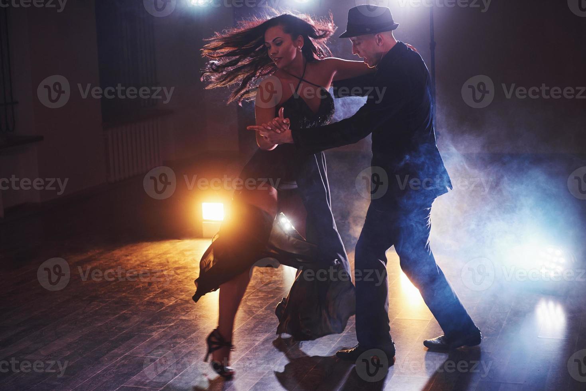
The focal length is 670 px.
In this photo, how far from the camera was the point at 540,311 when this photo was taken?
135 inches

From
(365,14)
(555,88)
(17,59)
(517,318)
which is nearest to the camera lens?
(365,14)

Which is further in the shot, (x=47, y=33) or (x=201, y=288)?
(x=47, y=33)

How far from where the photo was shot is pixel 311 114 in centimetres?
290

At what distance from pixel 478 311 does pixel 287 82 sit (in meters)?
1.58

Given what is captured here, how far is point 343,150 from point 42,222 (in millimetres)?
4505

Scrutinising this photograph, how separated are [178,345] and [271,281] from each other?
1.06 metres

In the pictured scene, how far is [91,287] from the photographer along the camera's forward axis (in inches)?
161

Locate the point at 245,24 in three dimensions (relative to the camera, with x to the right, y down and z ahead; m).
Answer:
(-0.22, -0.78, 3.08)

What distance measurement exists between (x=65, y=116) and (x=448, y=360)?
530 cm

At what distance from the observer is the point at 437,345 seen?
300cm

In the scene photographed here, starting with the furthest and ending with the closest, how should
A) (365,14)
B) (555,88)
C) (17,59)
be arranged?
(555,88)
(17,59)
(365,14)

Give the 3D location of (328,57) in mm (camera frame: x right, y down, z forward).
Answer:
(169, -649, 3158)

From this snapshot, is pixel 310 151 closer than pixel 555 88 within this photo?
Yes

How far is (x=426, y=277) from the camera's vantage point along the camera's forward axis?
284 cm

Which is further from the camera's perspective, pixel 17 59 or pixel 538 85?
pixel 538 85

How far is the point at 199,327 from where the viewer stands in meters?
3.38

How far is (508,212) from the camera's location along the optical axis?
5418 mm

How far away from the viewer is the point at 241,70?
313cm

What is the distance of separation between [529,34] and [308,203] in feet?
20.4

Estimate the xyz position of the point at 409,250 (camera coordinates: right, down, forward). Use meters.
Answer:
(0.49, 0.23, 2.82)

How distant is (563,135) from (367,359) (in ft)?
20.7

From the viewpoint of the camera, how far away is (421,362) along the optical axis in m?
2.88
